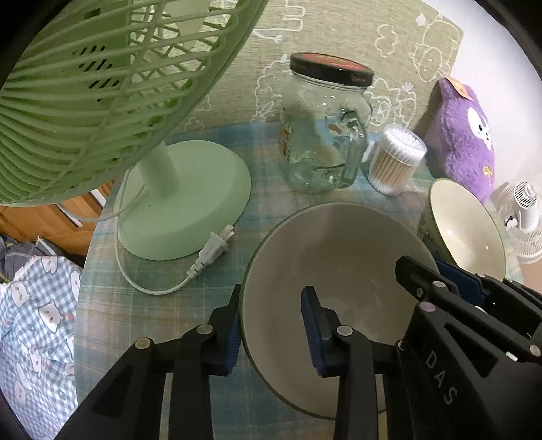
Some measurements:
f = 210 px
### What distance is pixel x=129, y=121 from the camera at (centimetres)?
5.8 centimetres

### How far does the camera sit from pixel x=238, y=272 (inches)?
7.0 inches

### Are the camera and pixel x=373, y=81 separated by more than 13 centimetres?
yes

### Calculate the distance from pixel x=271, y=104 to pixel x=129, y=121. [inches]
9.9 inches

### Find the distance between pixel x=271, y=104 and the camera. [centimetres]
25.5 centimetres

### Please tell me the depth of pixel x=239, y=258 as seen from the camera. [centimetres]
18.6 centimetres

